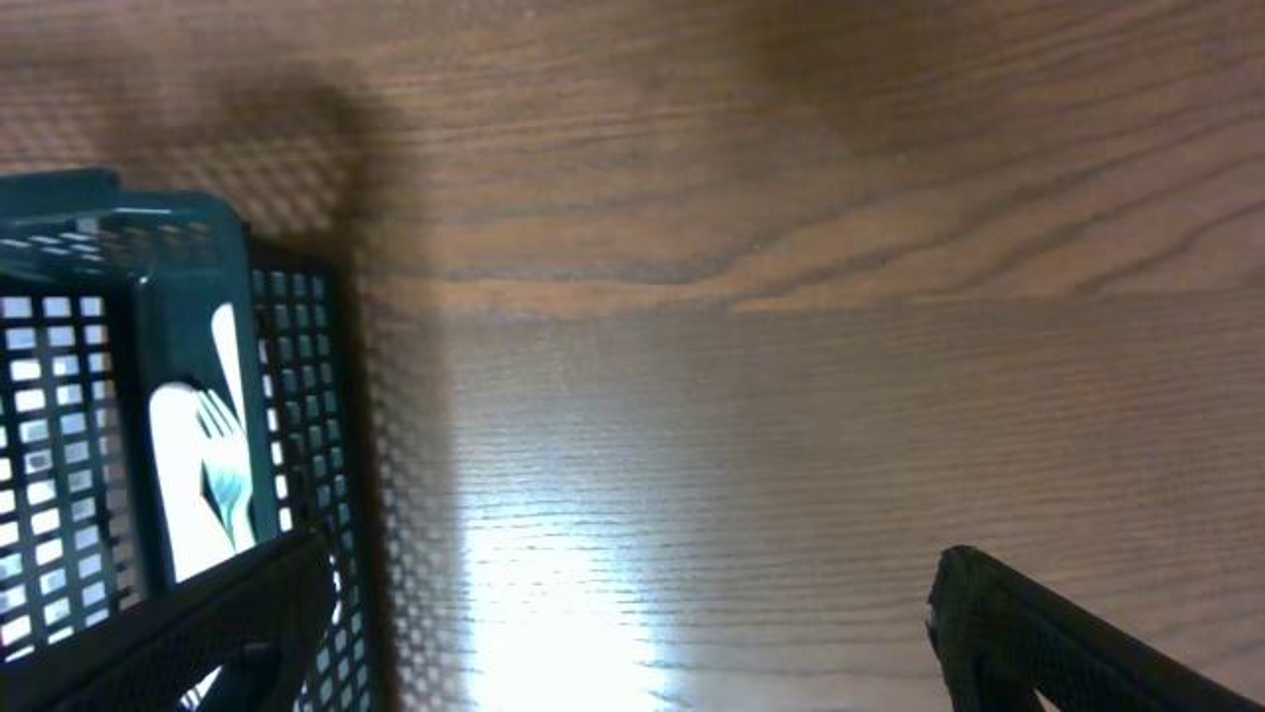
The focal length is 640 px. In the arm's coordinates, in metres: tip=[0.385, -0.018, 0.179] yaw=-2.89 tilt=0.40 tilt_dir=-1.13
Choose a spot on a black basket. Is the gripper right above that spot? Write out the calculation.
Black basket: pixel (125, 260)
Where the gripper would land: (661, 415)
Offset right in the image ≈ -0.226 m
Offset up in the image ≈ 0.065 m
Image right, in the arm's axes = (cos(yaw), sin(yaw)) = (cos(-2.89), sin(-2.89)) = (-0.969, -0.249)
Image up, in the arm's axes = (-sin(yaw), cos(yaw)) = (0.249, -0.969)
Move = offset right · image right + offset up · image up = -0.226 · (-0.969, -0.249) + 0.065 · (0.249, -0.969) = (0.235, -0.007) m
Goal = tip + move = (0.385, -0.018) + (0.235, -0.007) = (0.620, -0.025) m
Distance to move = √(0.235² + (-0.007)²) = 0.235 m
Lined up (within 0.02 m)? 0.235 ≥ 0.02, so no
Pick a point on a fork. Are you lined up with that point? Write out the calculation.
Fork: pixel (226, 453)
Where the gripper would land: (661, 415)
Offset right in the image ≈ -0.198 m
Offset up in the image ≈ -0.021 m
Image right, in the arm's axes = (cos(yaw), sin(yaw)) = (cos(-2.89), sin(-2.89)) = (-0.969, -0.249)
Image up, in the arm's axes = (-sin(yaw), cos(yaw)) = (0.249, -0.969)
Move = offset right · image right + offset up · image up = -0.198 · (-0.969, -0.249) + (-0.021) · (0.249, -0.969) = (0.187, 0.070) m
Goal = tip + move = (0.385, -0.018) + (0.187, 0.070) = (0.572, 0.052) m
Distance to move = √(0.187² + 0.070²) = 0.200 m
Lined up (within 0.02 m)? 0.200 ≥ 0.02, so no
